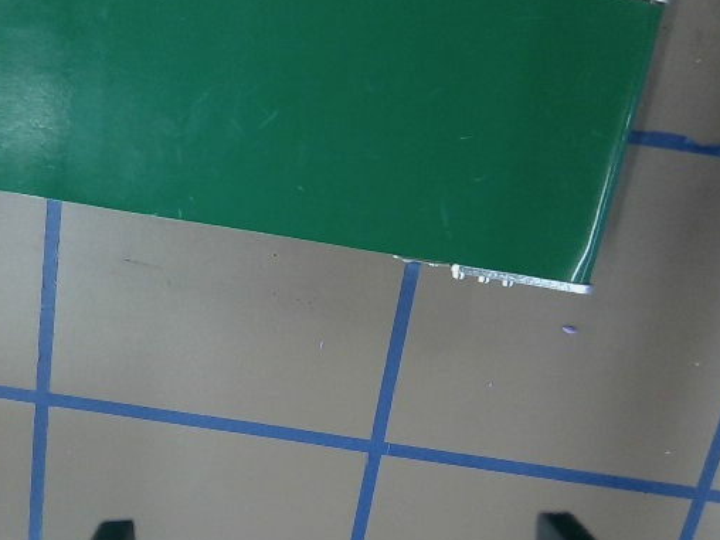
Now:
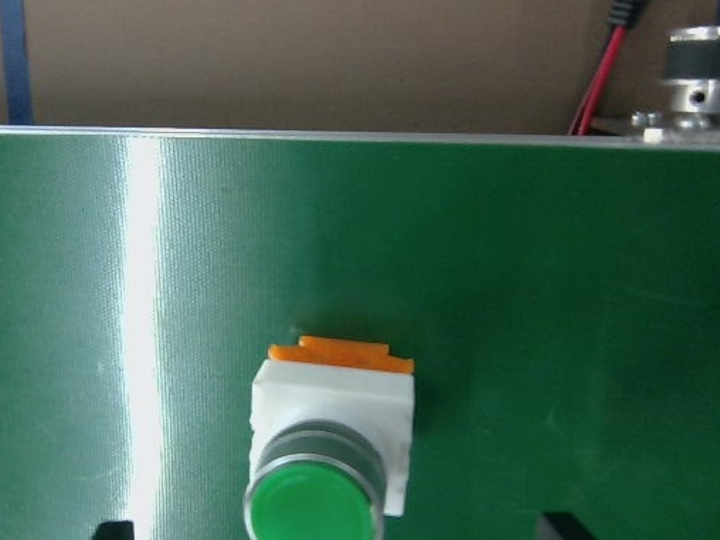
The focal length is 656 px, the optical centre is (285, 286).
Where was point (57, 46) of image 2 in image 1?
out of view
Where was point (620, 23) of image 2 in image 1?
out of view
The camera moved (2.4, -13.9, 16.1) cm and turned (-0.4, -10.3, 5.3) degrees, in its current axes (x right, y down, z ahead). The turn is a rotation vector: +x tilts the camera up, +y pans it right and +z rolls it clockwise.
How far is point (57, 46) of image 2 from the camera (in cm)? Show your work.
Match in image 1: out of view, so can't triangulate
Depth: about 23.9 cm
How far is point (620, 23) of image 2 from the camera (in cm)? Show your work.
Match in image 1: out of view, so can't triangulate
Depth: about 20.0 cm
